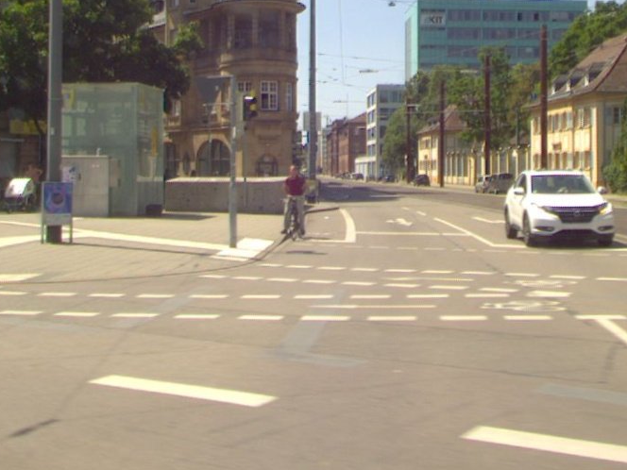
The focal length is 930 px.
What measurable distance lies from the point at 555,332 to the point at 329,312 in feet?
8.72

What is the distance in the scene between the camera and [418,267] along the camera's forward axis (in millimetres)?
16105

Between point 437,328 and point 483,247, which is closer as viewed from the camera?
point 437,328

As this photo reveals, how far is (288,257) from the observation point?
1884 cm

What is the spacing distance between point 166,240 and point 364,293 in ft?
34.8

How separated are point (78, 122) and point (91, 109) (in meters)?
0.55

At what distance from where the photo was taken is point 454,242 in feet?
73.5

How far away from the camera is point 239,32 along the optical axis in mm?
65574

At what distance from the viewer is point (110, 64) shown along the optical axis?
43.6 m

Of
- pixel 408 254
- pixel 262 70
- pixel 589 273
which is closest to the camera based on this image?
pixel 589 273

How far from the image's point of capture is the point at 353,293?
12406 millimetres

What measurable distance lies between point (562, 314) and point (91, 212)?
2130 cm

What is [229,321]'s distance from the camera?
979 cm

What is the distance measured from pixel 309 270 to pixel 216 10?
1862 inches

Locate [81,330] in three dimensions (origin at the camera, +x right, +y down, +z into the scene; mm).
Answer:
(-2220, 879, 9045)

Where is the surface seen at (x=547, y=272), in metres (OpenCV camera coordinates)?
(3.71, 0.56, 14.74)

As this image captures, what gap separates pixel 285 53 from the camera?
59887 millimetres

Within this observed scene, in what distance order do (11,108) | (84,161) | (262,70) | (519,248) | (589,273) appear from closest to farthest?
1. (589,273)
2. (519,248)
3. (84,161)
4. (11,108)
5. (262,70)

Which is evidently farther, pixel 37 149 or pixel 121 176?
pixel 37 149

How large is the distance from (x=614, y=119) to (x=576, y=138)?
320cm

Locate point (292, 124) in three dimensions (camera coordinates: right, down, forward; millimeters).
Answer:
(-1402, -7048, 60669)

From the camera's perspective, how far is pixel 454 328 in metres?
9.06

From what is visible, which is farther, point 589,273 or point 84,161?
point 84,161
